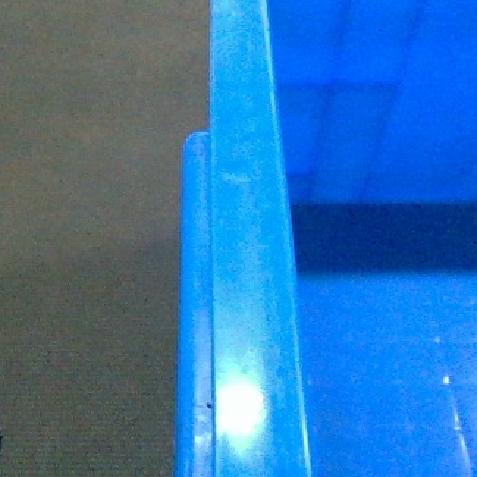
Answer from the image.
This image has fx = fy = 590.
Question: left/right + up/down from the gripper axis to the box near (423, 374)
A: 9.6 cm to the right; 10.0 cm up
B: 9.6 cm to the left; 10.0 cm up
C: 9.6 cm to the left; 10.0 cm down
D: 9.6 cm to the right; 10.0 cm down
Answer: D

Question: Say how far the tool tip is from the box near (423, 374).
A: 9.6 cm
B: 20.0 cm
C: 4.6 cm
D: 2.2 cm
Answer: B

